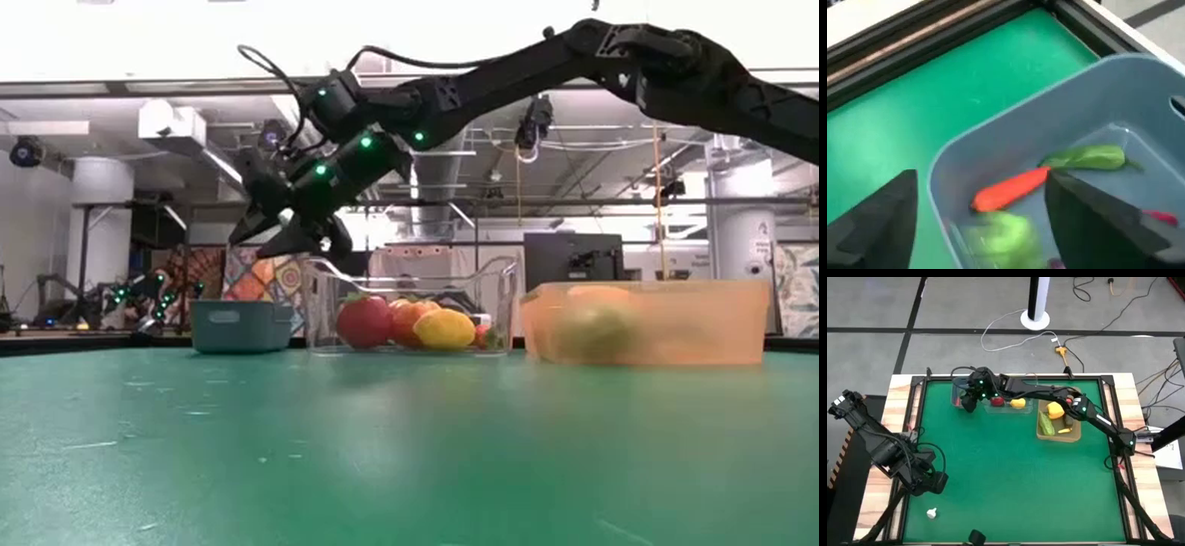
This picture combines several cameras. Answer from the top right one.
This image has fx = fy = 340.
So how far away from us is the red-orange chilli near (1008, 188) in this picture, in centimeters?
About 22.5 cm
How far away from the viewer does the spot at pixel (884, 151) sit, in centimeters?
About 26.6 cm
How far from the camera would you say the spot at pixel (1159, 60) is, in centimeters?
About 20.5 cm
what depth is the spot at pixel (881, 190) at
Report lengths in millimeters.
About 84 mm
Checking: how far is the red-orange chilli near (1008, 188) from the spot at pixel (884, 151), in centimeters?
About 11.1 cm
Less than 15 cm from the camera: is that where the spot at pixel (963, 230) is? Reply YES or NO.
NO
